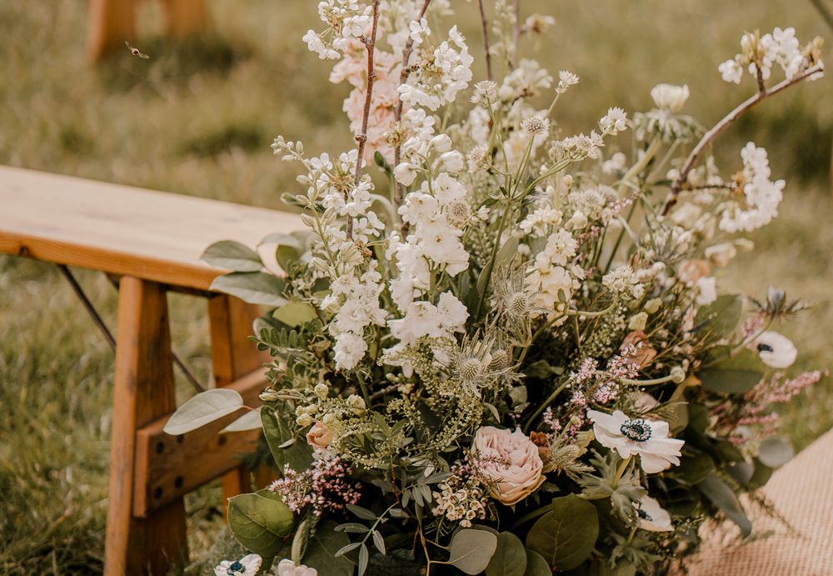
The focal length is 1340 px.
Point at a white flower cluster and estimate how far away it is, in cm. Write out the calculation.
Position in the image: (766, 56)
Edge pixels: (718, 67), (800, 49)
Size in the image = sqrt((800 - 718)^2 + (67 - 49)^2) = 84 px
Physical size ≈ 7.5 cm
Depth = focal length * physical size / size in the image = 1340 * 7.5 / 84 = 119.6 cm
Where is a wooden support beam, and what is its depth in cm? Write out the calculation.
Position in the image: (192, 453)
Edge pixels: (133, 497), (266, 385)
Size in the image = sqrt((266 - 133)^2 + (497 - 385)^2) = 174 px
Physical size ≈ 19.3 cm
Depth = focal length * physical size / size in the image = 1340 * 19.3 / 174 = 148.6 cm
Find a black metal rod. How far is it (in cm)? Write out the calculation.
Position in the image: (107, 329)
Edge pixels: (57, 264), (203, 391)
Size in the image = sqrt((203 - 57)^2 + (391 - 264)^2) = 194 px
Physical size ≈ 22.4 cm
Depth = focal length * physical size / size in the image = 1340 * 22.4 / 194 = 154.7 cm
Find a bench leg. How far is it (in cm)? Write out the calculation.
Position in the image: (233, 361)
Edge pixels: (231, 298), (236, 494)
Size in the image = sqrt((236 - 231)^2 + (494 - 298)^2) = 196 px
Physical size ≈ 22.9 cm
Depth = focal length * physical size / size in the image = 1340 * 22.9 / 196 = 156.6 cm
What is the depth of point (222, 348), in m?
1.553
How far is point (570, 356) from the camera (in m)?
1.224
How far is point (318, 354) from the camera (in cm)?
118.9
